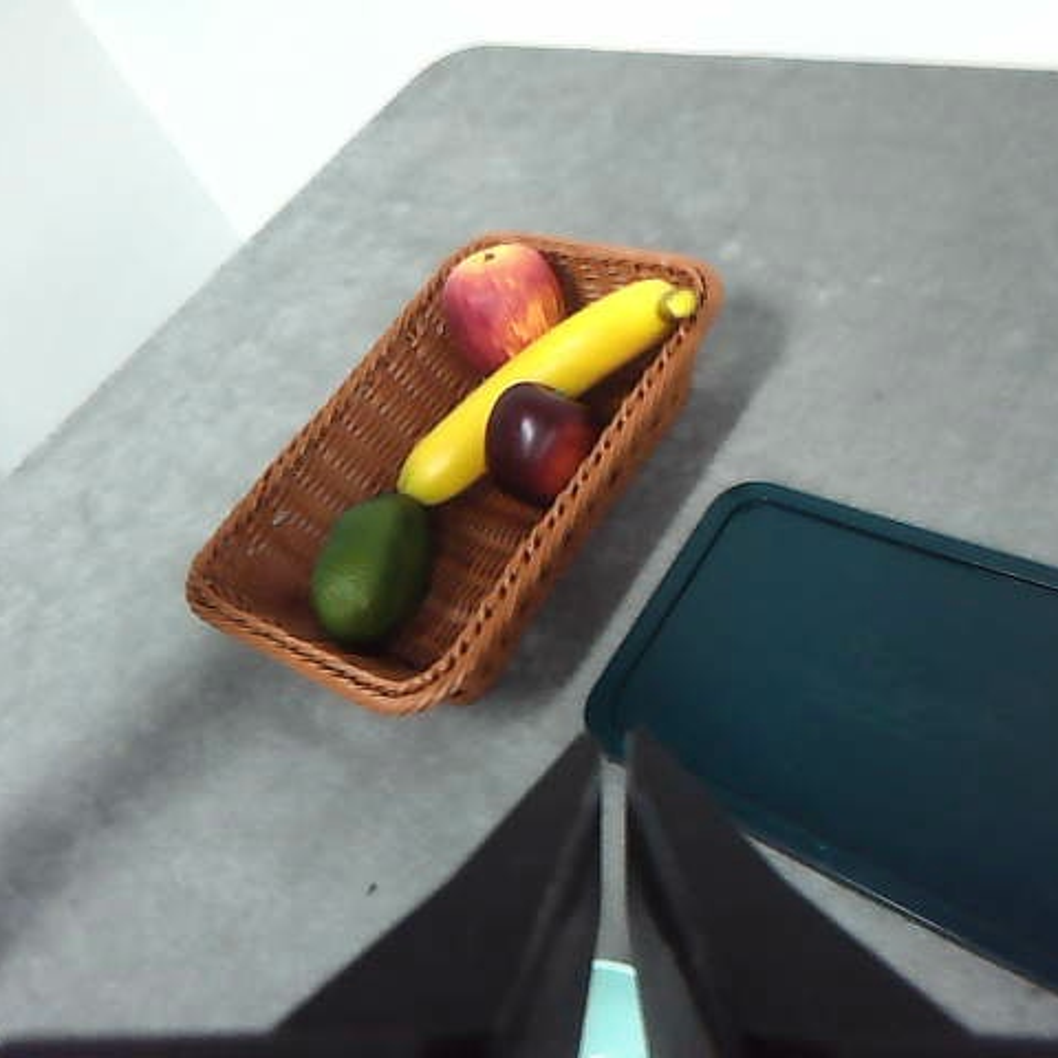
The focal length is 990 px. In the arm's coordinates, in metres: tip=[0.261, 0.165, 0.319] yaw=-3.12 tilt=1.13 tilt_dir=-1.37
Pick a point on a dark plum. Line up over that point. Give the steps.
Dark plum: pixel (541, 437)
Going straight down, the gripper lands: below the image
Offset right in the image: about -0.113 m
Offset up in the image: about 0.300 m
Image right, in the arm's axes = (cos(yaw), sin(yaw)) = (cos(-3.12), sin(-3.12)) = (-1.000, -0.022)
Image up, in the arm's axes = (-sin(yaw), cos(yaw)) = (0.022, -1.000)
Move = offset right * image right + offset up * image up = -0.113 * (-1.000, -0.022) + 0.300 * (0.022, -1.000) = (0.120, -0.298) m
New position = tip + move = (0.261, 0.165) + (0.120, -0.298) = (0.381, -0.133) m
Length of the move = sqrt(0.120^2 + (-0.298)^2) = 0.321 m
Lined up before the move (within 0.02 m)? 0.321 >= 0.02, so no
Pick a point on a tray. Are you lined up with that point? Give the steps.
Tray: pixel (944, 752)
Going straight down, the gripper lands: below the image
Offset right in the image: about 0.039 m
Offset up in the image: about 0.141 m
Image right, in the arm's axes = (cos(yaw), sin(yaw)) = (cos(-3.12), sin(-3.12)) = (-1.000, -0.022)
Image up, in the arm's axes = (-sin(yaw), cos(yaw)) = (0.022, -1.000)
Move = offset right * image right + offset up * image up = 0.039 * (-1.000, -0.022) + 0.141 * (0.022, -1.000) = (-0.036, -0.142) m
New position = tip + move = (0.261, 0.165) + (-0.036, -0.142) = (0.225, 0.023) m
Length of the move = sqrt((-0.036)^2 + (-0.142)^2) = 0.146 m
Lined up (within 0.02 m)? 0.146 >= 0.02, so no
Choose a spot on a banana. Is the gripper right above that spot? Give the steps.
Banana: pixel (547, 373)
Going straight down, the gripper lands: below the image
Offset right in the image: about -0.113 m
Offset up in the image: about 0.355 m
Image right, in the arm's axes = (cos(yaw), sin(yaw)) = (cos(-3.12), sin(-3.12)) = (-1.000, -0.022)
Image up, in the arm's axes = (-sin(yaw), cos(yaw)) = (0.022, -1.000)
Move = offset right * image right + offset up * image up = -0.113 * (-1.000, -0.022) + 0.355 * (0.022, -1.000) = (0.121, -0.353) m
New position = tip + move = (0.261, 0.165) + (0.121, -0.353) = (0.382, -0.188) m
Length of the move = sqrt(0.121^2 + (-0.353)^2) = 0.373 m
Lined up (within 0.02 m)? 0.373 >= 0.02, so no
